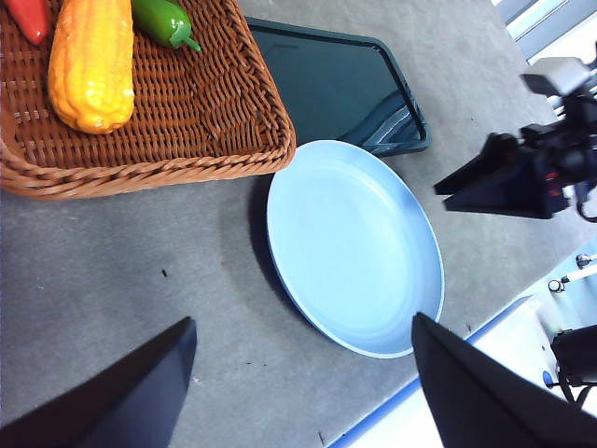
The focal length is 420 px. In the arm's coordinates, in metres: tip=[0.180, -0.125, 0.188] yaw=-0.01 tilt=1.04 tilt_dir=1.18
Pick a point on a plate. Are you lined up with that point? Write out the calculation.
Plate: at (354, 247)
Where the gripper would land if it went straight down: (150, 414)
Offset right in the image: about 0.158 m
Offset up in the image: about 0.155 m
Image right, in the arm's axes = (cos(yaw), sin(yaw)) = (cos(-0.01), sin(-0.01)) = (1.000, -0.010)
Image up, in the arm's axes = (-sin(yaw), cos(yaw)) = (0.010, 1.000)
Move = offset right * image right + offset up * image up = 0.158 * (1.000, -0.010) + 0.155 * (0.010, 1.000) = (0.160, 0.153) m
Goal = tip + move = (0.180, -0.125) + (0.160, 0.153) = (0.340, 0.028) m
Distance to move = sqrt(0.160^2 + 0.153^2) = 0.221 m
Lined up (within 0.02 m)? 0.221 >= 0.02, so no
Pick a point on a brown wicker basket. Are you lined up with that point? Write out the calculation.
Brown wicker basket: at (196, 112)
Where the gripper would land if it went straight down: (150, 414)
Offset right in the image: about -0.011 m (as if seen from straight overhead; perspective puts the point's pixel right of the landing spot)
Offset up in the image: about 0.221 m
Image right, in the arm's axes = (cos(yaw), sin(yaw)) = (cos(-0.01), sin(-0.01)) = (1.000, -0.010)
Image up, in the arm's axes = (-sin(yaw), cos(yaw)) = (0.010, 1.000)
Move = offset right * image right + offset up * image up = -0.011 * (1.000, -0.010) + 0.221 * (0.010, 1.000) = (-0.009, 0.221) m
Goal = tip + move = (0.180, -0.125) + (-0.009, 0.221) = (0.171, 0.096) m
Distance to move = sqrt((-0.009)^2 + 0.221^2) = 0.221 m
Lined up (within 0.02 m)? 0.221 >= 0.02, so no
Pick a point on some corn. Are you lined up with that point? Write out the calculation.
Corn: at (91, 58)
Where the gripper would land if it went straight down: (150, 414)
Offset right in the image: about -0.087 m
Offset up in the image: about 0.178 m
Image right, in the arm's axes = (cos(yaw), sin(yaw)) = (cos(-0.01), sin(-0.01)) = (1.000, -0.010)
Image up, in the arm's axes = (-sin(yaw), cos(yaw)) = (0.010, 1.000)
Move = offset right * image right + offset up * image up = -0.087 * (1.000, -0.010) + 0.178 * (0.010, 1.000) = (-0.085, 0.179) m
Goal = tip + move = (0.180, -0.125) + (-0.085, 0.179) = (0.095, 0.054) m
Distance to move = sqrt((-0.085)^2 + 0.179^2) = 0.198 m
Lined up (within 0.02 m)? 0.198 >= 0.02, so no
